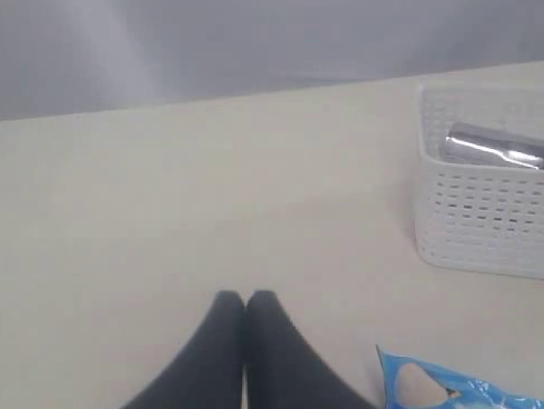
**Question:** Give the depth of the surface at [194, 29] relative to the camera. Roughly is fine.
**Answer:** roughly 67cm

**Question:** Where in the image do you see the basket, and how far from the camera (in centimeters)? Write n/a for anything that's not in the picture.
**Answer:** [506, 220], 36cm

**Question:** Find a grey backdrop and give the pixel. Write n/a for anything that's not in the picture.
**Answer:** [229, 20]

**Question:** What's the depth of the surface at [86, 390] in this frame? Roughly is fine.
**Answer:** roughly 32cm

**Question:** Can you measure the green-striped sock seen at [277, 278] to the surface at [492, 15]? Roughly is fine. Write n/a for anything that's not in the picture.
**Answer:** n/a

